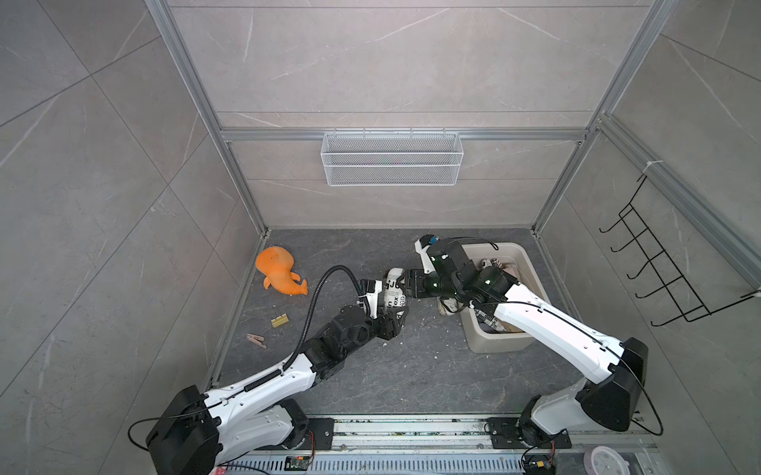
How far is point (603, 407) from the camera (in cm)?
43.8
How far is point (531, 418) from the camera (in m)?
0.642
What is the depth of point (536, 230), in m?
1.257
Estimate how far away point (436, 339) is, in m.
0.922
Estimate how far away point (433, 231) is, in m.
1.232
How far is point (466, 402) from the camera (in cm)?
80.1
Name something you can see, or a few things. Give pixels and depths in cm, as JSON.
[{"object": "black wire hook rack", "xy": [644, 233], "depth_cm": 73.6}]
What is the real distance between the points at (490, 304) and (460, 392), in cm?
43.6
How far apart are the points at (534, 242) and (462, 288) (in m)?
0.816
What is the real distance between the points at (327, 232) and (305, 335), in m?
0.706
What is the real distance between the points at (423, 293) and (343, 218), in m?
0.688
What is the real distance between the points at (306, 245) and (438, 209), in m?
0.561
